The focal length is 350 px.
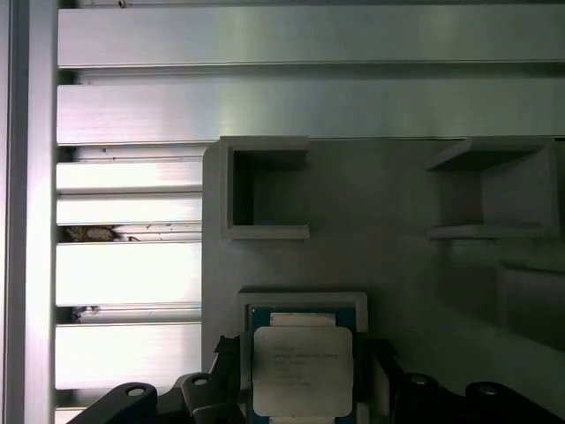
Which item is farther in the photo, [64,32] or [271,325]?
[64,32]

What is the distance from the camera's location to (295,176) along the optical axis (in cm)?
16.8

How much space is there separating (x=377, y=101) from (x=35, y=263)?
18.8 cm

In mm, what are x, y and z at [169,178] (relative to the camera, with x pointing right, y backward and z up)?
(-56, -173, 19)

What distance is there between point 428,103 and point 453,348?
0.121 meters

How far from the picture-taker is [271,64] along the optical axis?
0.578 feet

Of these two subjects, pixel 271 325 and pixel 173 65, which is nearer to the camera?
pixel 271 325

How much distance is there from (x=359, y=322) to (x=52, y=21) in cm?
21.1

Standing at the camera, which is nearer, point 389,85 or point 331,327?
point 331,327

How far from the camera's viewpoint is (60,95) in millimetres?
173

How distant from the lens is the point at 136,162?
175mm

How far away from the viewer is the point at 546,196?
0.129m

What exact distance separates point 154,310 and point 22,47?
15.0cm

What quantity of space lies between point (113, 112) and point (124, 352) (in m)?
0.118

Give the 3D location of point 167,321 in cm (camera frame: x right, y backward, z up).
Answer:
(-5.6, -17.0, -5.2)

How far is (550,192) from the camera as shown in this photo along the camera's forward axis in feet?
0.422

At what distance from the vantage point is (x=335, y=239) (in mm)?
166

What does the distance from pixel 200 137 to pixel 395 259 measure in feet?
0.368

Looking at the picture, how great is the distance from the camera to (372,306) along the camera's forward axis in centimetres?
16.5

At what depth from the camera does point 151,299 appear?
17.0 cm

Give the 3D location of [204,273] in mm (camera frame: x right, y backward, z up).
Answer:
(-37, -165, -27)
